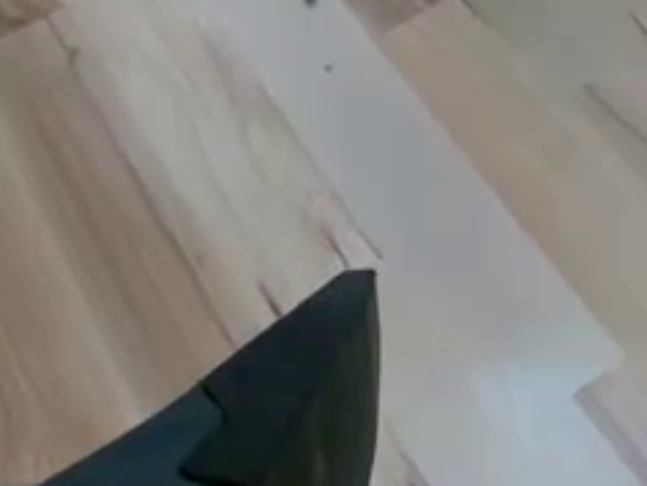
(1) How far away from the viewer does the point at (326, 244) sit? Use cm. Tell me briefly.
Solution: The point at (326, 244) sits 29.9 centimetres from the camera.
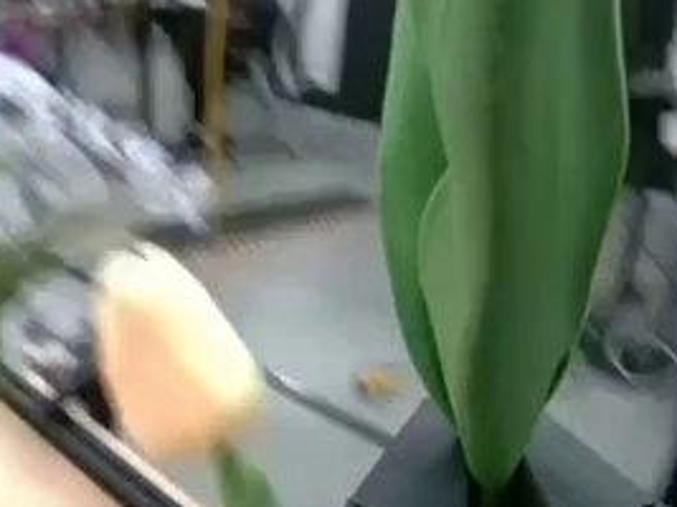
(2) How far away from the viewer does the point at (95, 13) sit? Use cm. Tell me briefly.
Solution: The point at (95, 13) sits 483.0 centimetres from the camera.
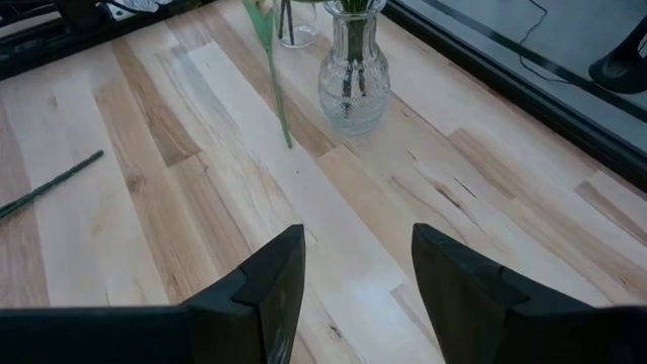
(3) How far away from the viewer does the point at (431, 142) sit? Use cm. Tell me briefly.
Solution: The point at (431, 142) sits 35.0 centimetres from the camera.
